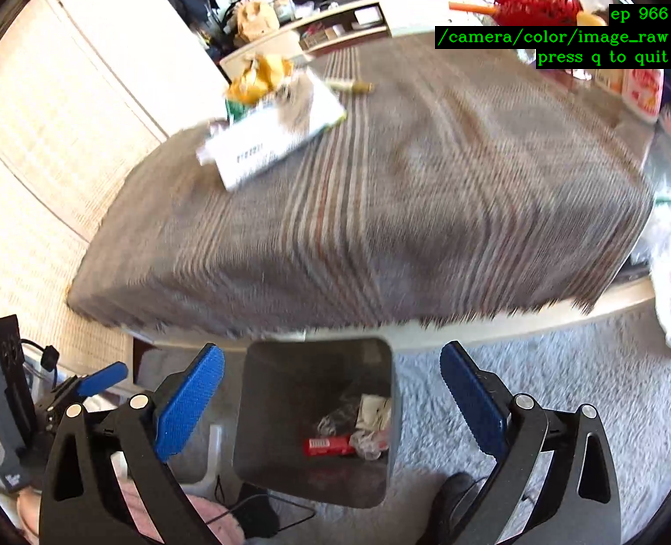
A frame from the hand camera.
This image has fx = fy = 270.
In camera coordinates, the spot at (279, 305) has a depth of two hundred fifty-one millimetres.
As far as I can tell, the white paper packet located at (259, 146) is two hundred twenty-six millimetres from the camera.
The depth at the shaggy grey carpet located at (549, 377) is three hundred forty-seven millimetres.
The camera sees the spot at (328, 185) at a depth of one hundred ninety millimetres.
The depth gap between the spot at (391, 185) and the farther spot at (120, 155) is four hundred seventy-two millimetres.
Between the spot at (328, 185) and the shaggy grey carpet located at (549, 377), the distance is four hundred ninety-six millimetres.
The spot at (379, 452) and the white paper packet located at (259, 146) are four hundred seventy-eight millimetres apart.
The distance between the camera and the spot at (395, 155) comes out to one hundred eighty-two millimetres.
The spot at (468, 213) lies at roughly one hundred thirty-eight millimetres from the camera.
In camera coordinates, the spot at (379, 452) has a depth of three hundred eighty-two millimetres.
